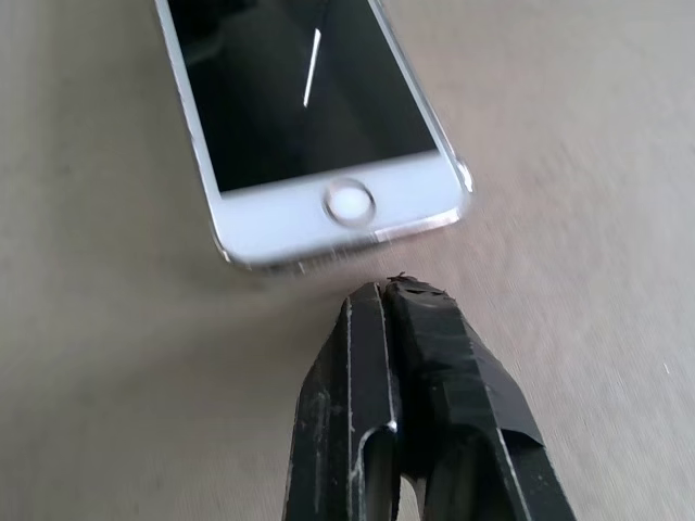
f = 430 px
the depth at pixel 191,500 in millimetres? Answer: Approx. 82 millimeters.
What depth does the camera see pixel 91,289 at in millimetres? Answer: Approx. 92 millimeters.
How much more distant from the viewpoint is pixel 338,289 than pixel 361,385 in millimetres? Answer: Approx. 41 millimeters.
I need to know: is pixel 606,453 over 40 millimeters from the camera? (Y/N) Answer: Y.
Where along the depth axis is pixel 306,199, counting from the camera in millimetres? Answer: Approx. 94 millimeters.
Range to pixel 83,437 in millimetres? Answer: Approx. 83 millimeters.
